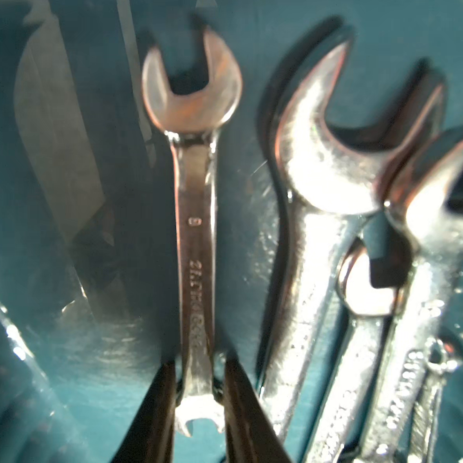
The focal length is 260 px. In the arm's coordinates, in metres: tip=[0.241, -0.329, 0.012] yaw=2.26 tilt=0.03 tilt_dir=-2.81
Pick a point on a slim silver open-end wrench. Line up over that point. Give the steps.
Slim silver open-end wrench: pixel (194, 220)
Where the gripper would land: (201, 374)
Gap right in the picture ≈ -0.002 m
Gap up in the picture ≈ 0.059 m
Picture right, in the arm's axes = (cos(yaw), sin(yaw)) = (cos(2.26), sin(2.26)) = (-0.636, 0.772)
Picture up, in the arm's axes = (-sin(yaw), cos(yaw)) = (-0.772, -0.636)
Move = gap right × picture right + gap up × picture up = -0.002 × (-0.636, 0.772) + 0.059 × (-0.772, -0.636) = (-0.044, -0.039) m
Target = tip + move = (0.241, -0.329) + (-0.044, -0.039) = (0.197, -0.368) m
Distance to move = √((-0.044)² + (-0.039)²) = 0.059 m
Lined up before moving (within 0.02 m)? 0.059 ≥ 0.02, so no
